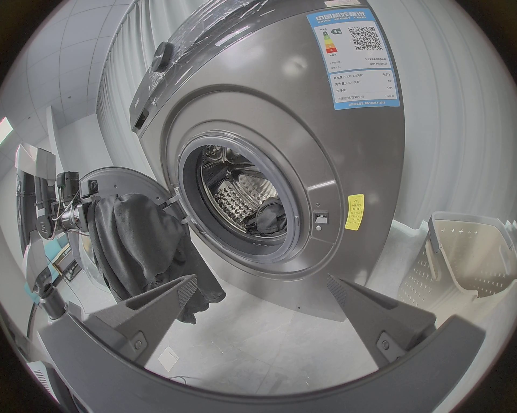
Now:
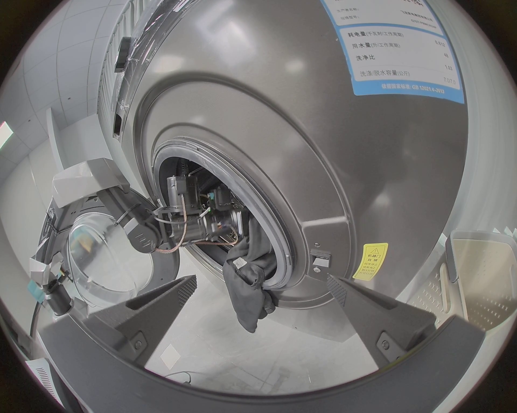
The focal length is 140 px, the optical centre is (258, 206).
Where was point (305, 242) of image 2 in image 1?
[309, 204]
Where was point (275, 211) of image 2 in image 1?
[288, 181]
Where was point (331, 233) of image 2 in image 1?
[326, 193]
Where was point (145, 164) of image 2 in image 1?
[168, 154]
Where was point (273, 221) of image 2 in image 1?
[287, 187]
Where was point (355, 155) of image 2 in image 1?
[336, 140]
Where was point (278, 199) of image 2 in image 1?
[291, 172]
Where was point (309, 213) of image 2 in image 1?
[311, 180]
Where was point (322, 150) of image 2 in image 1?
[318, 138]
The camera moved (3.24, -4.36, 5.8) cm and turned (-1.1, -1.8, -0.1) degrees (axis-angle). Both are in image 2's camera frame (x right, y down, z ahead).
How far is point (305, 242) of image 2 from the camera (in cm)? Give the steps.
Match in image 1: (309, 204)
Lens distortion: small
Corrected for the turn = (309, 204) rotated by (1.1, 1.8, 0.1) degrees = (314, 201)
Parallax in y = 201 - 242 = -41 px
Pixels from centre = 201 - 206 = -5 px
Depth = (focal length × move down - pixels from centre × move ahead) / parallax = (140 × (-4.36) - (-5) × 5.8) / (-41) = (-610.4 - (-29)) / (-41) = -581.4 / (-41) = 14.2 cm
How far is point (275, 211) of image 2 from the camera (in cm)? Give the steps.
Match in image 1: (288, 181)
Lens distortion: small
Corrected for the turn = (288, 181) rotated by (1.1, 1.8, 0.1) degrees = (293, 178)
Parallax in y = 178 - 211 = -33 px
Pixels from centre = 178 - 206 = -28 px
Depth = (focal length × move down - pixels from centre × move ahead) / parallax = (140 × (-4.36) - (-28) × 5.8) / (-33) = (-610.4 - (-162.4)) / (-33) = -448 / (-33) = 13.6 cm
